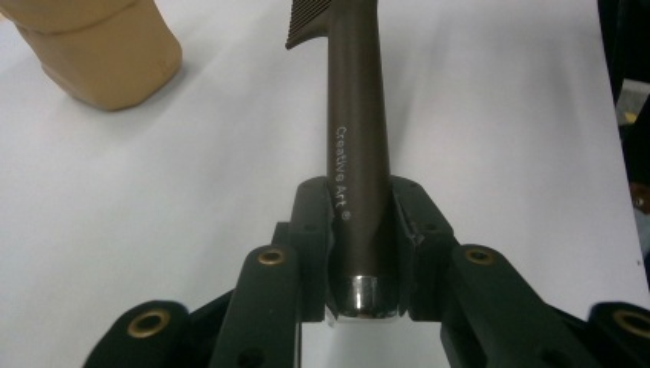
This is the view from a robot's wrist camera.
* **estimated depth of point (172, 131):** 9 inches.
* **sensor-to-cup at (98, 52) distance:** 8 inches.
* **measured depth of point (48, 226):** 7 inches.
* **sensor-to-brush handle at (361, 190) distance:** 3 inches.
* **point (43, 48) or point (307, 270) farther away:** Point (43, 48).
